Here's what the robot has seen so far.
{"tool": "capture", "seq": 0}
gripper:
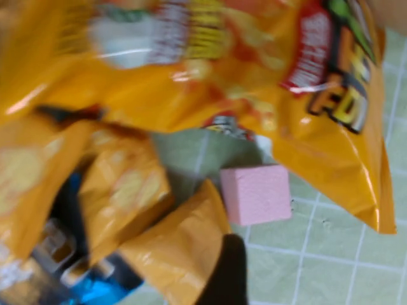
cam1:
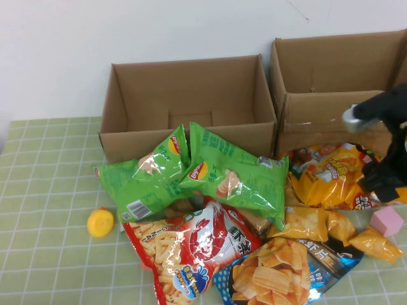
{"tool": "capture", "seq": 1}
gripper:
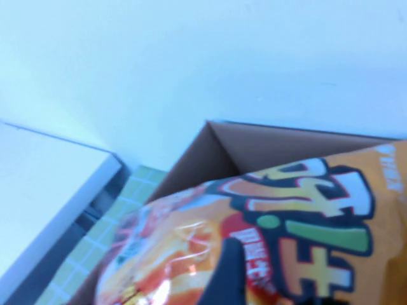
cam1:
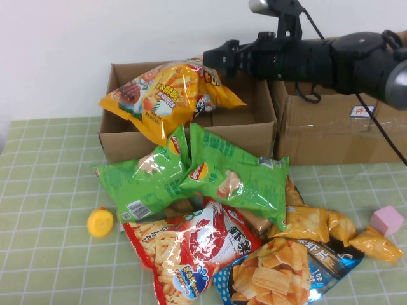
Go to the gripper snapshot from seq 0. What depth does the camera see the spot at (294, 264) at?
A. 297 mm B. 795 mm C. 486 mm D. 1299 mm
A. 297 mm
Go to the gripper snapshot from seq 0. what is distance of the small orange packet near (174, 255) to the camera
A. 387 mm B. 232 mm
B. 232 mm
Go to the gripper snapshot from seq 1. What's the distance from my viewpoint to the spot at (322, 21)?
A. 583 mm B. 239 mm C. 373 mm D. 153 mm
B. 239 mm
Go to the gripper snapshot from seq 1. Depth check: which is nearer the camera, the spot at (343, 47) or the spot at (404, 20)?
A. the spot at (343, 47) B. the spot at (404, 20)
B. the spot at (404, 20)
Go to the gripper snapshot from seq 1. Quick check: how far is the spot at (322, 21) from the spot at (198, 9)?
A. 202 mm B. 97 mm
B. 97 mm
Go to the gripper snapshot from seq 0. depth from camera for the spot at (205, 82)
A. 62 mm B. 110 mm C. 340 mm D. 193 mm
D. 193 mm
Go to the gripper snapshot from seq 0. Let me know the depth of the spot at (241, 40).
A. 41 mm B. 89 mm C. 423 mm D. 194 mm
D. 194 mm
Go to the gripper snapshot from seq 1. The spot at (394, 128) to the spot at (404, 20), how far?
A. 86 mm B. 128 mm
A. 86 mm
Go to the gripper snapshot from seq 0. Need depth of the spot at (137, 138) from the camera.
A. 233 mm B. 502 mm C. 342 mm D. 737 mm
A. 233 mm
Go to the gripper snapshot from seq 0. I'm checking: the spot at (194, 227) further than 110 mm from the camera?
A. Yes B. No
A. Yes
